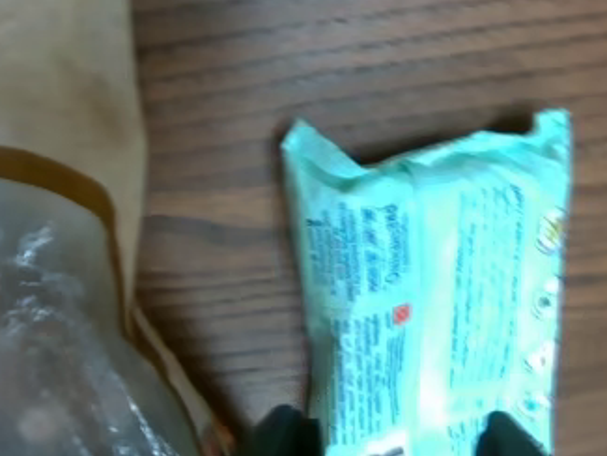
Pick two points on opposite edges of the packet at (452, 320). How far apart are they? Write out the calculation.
Real size: about 7.0 cm
Opposite edges: (308, 334), (558, 311)
Apparent size = sqrt((558 - 308)^2 + (334 - 311)^2) = 251 px
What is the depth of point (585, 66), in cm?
18.0
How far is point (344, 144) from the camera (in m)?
0.166
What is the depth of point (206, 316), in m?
0.169
